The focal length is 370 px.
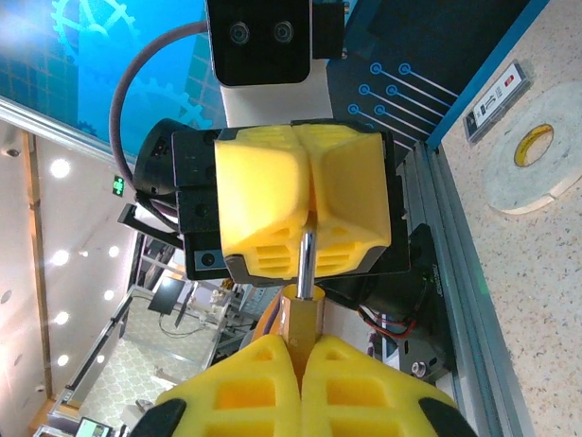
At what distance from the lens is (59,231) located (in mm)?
3278

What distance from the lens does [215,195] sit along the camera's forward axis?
0.162 m

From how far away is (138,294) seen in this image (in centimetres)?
348.1

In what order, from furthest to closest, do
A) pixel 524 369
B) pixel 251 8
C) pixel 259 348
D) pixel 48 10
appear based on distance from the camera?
pixel 48 10, pixel 524 369, pixel 251 8, pixel 259 348

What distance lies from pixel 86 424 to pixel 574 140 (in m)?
3.087

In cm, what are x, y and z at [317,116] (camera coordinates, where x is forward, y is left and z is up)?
(17.6, -1.3, 4.8)

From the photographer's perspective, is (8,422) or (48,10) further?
(8,422)

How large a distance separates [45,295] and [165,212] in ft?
13.261

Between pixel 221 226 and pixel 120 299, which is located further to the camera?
pixel 120 299

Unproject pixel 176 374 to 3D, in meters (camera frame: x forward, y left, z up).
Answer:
(3.328, 1.032, -1.402)

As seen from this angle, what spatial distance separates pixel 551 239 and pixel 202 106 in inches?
22.09

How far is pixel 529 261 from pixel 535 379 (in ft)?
0.296

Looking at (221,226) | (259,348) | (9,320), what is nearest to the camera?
(259,348)

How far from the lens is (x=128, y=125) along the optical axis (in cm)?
70.3

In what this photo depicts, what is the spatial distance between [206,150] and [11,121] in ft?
2.522

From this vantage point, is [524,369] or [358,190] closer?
[358,190]

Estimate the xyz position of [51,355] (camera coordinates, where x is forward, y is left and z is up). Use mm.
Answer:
(3978, 2580, -1473)

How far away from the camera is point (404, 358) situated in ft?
1.243

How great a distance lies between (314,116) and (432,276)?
285 mm

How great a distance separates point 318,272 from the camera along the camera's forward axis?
4.93 inches

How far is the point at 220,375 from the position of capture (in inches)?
2.81

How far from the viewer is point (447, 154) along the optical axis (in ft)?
1.641

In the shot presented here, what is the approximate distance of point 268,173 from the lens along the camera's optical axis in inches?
3.60
